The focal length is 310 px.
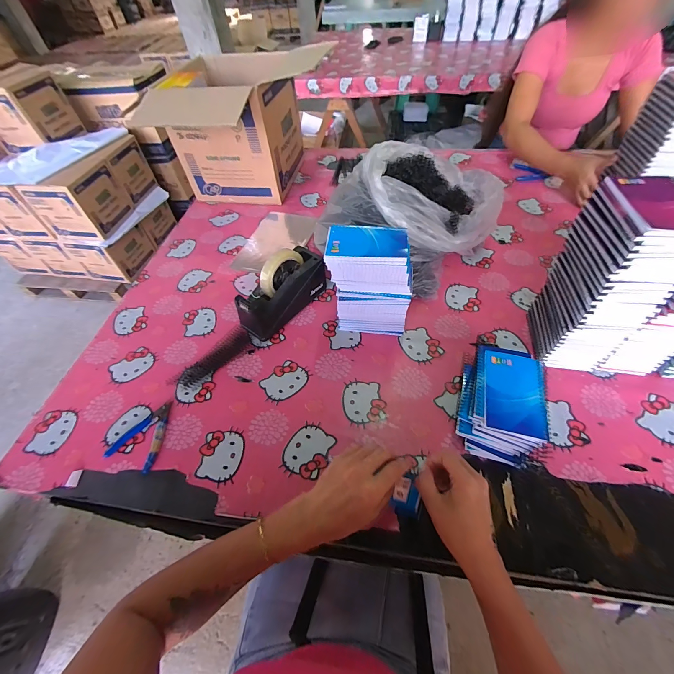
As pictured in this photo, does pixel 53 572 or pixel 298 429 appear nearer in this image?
pixel 298 429

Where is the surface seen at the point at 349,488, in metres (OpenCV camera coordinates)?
(0.014, 0.174, 0.359)

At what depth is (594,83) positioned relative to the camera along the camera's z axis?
3.292ft

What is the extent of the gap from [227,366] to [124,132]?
2344 mm

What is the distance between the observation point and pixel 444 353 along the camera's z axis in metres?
0.615

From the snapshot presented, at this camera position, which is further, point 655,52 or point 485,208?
point 655,52

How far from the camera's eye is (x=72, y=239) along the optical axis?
185.6cm

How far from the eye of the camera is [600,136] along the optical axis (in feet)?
6.570

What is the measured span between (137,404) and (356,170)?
2.097 feet

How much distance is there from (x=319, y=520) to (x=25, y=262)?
2.774 metres

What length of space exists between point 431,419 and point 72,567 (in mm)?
1578

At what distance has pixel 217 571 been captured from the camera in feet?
1.136

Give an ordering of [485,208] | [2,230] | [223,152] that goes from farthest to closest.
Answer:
[2,230]
[223,152]
[485,208]

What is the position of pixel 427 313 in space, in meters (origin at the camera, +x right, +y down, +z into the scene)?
(0.197, -0.050, 0.677)

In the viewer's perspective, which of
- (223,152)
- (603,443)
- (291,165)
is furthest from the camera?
(291,165)

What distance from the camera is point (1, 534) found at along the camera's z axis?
1306 millimetres

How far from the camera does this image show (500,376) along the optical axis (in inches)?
18.97

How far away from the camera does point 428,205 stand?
0.634 meters

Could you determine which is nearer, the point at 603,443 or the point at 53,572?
the point at 603,443

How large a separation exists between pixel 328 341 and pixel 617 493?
1.705 ft

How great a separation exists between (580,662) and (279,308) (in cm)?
147.1

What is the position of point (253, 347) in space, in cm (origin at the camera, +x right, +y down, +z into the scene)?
(-17.3, 2.1, 65.1)

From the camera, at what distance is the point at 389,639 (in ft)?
1.618
